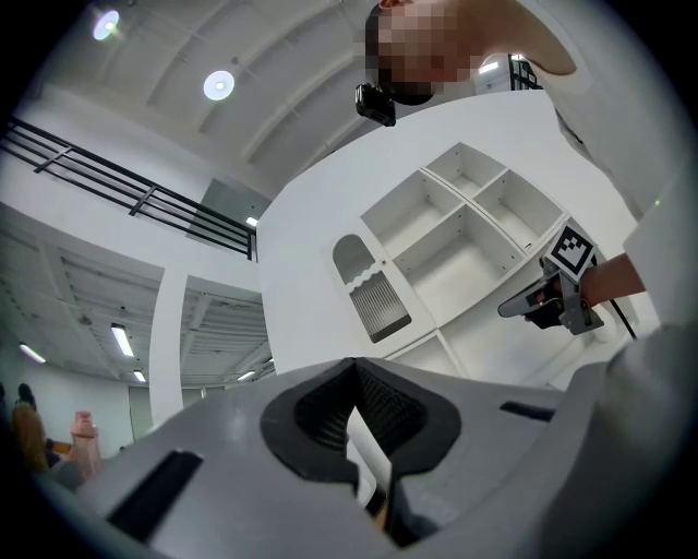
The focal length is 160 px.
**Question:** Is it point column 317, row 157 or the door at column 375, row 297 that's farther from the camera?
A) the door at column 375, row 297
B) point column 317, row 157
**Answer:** B

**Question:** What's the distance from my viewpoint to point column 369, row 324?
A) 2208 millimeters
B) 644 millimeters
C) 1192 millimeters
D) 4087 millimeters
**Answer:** B

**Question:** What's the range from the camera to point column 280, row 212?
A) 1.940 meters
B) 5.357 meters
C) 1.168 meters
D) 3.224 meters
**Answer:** A

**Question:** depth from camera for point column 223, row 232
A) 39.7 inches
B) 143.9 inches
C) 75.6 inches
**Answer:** C

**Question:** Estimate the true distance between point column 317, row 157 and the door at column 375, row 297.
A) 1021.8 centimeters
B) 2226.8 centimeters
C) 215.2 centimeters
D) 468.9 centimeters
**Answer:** D

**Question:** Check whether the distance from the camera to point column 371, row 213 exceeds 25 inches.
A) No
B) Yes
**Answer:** B

